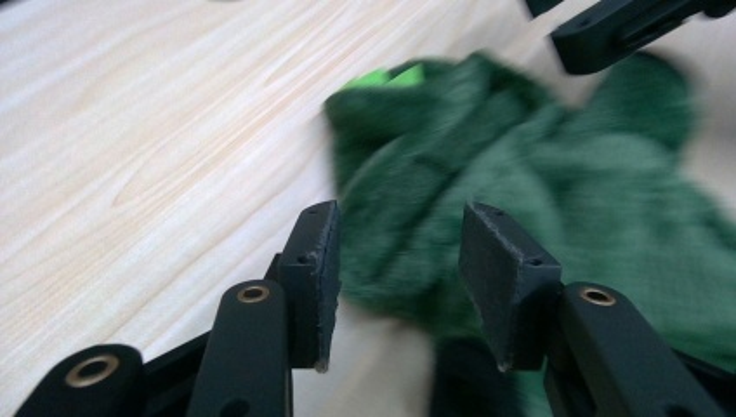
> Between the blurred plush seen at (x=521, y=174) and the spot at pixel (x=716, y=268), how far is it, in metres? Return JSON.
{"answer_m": 0.068}
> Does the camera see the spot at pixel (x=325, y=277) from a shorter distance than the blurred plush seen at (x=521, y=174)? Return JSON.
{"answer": true}
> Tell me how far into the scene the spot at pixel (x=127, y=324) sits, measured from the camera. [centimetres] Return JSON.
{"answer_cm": 14.9}
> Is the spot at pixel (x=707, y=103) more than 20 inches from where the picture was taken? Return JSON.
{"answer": false}
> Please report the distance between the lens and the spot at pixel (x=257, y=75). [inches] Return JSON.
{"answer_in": 8.6}
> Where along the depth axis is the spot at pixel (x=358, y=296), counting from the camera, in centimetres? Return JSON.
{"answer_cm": 14.2}
